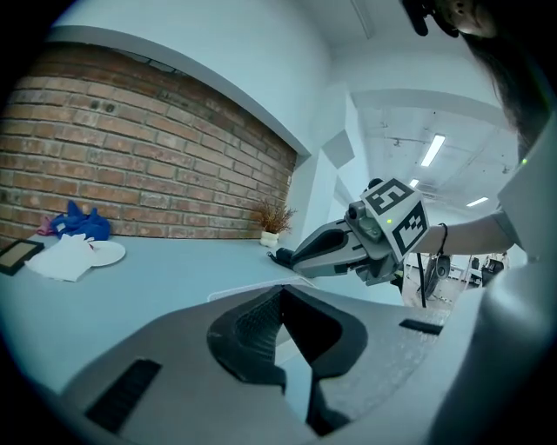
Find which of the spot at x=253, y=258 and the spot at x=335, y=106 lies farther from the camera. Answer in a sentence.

The spot at x=335, y=106 is farther.

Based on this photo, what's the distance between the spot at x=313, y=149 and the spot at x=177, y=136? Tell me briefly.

Approximately 33.1 inches.

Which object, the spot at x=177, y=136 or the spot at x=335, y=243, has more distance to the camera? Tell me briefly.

the spot at x=177, y=136

